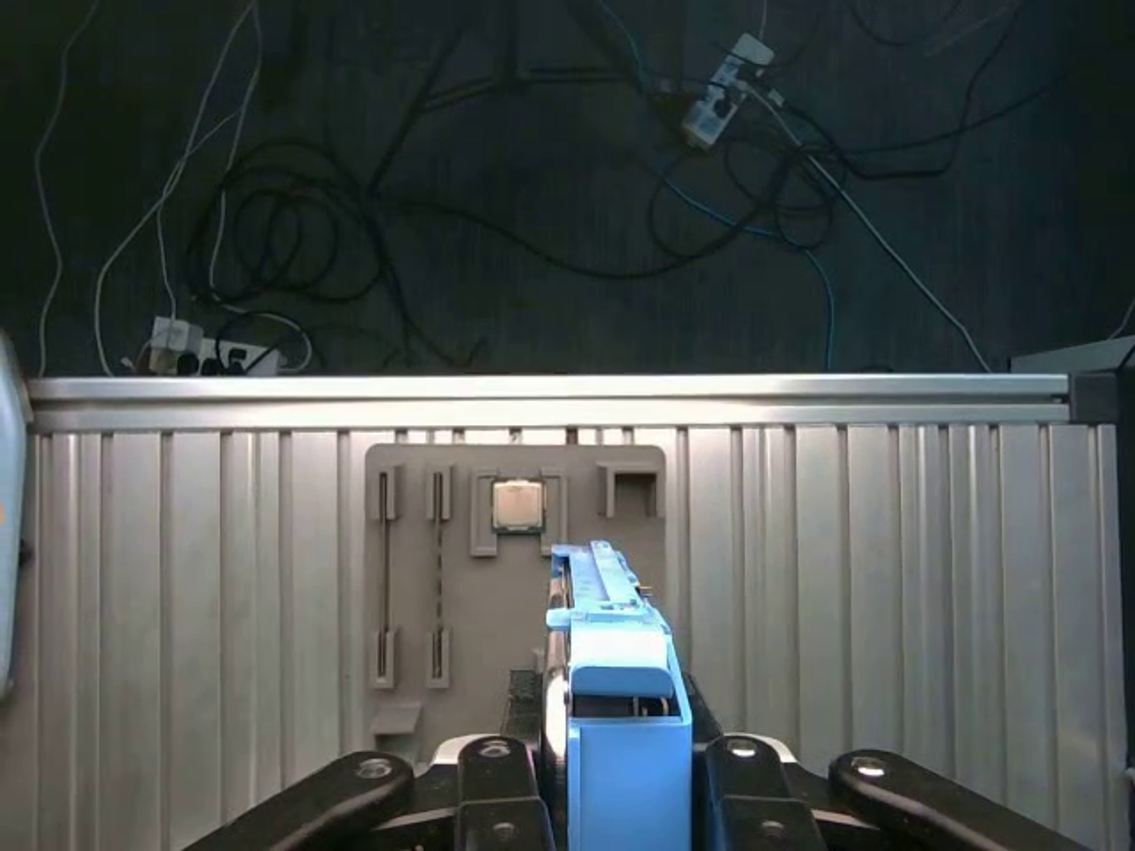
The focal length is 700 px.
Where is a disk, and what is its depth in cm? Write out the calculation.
Location: (625, 734)
Edge pixels: (543, 695), (687, 695)
Size in pixels = 687 - 543 = 144 px
Actual size ~ 2.6 cm
Depth = focal length * actual size / size in pixels = 700 * 2.6 / 144 = 12.6 cm
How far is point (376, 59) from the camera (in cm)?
128.5
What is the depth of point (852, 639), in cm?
50.4
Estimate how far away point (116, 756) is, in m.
0.470
